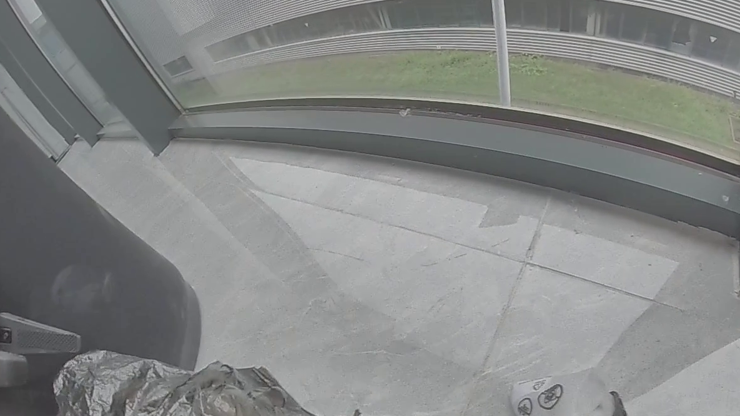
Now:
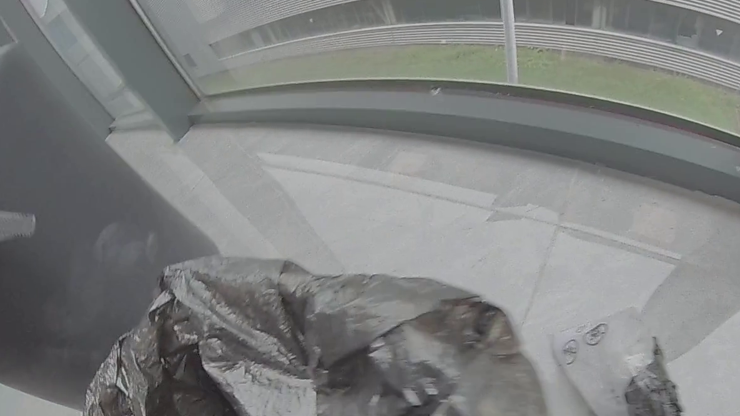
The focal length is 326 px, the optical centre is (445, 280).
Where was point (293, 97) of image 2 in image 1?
[267, 114]
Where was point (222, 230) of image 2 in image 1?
[192, 254]
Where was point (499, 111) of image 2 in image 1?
[469, 135]
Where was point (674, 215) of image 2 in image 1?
[653, 250]
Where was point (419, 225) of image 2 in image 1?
[380, 259]
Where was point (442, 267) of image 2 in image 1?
[401, 306]
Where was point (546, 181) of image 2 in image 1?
[515, 212]
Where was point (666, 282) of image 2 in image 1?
[640, 327]
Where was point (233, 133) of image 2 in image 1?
[210, 150]
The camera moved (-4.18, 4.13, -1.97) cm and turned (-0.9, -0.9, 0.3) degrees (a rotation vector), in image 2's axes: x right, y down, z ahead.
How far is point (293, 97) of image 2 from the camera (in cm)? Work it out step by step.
Same point in image 1: (267, 114)
Lens distortion: too large to triangulate
Depth ~ 63.2 cm
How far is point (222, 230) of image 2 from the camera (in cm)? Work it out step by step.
Same point in image 1: (192, 254)
Lens distortion: too large to triangulate
Depth ~ 52.8 cm
